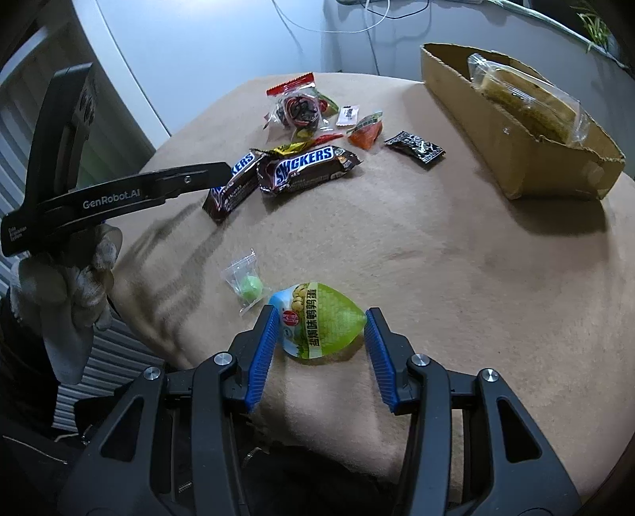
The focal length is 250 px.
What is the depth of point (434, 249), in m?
0.141
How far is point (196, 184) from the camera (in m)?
0.148
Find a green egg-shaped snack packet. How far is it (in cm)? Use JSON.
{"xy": [324, 324], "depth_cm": 11.4}
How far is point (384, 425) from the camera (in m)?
0.096
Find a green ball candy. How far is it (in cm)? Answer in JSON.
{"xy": [248, 286], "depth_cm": 14.2}
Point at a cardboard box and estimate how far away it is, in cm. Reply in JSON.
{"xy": [516, 159], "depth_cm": 11.9}
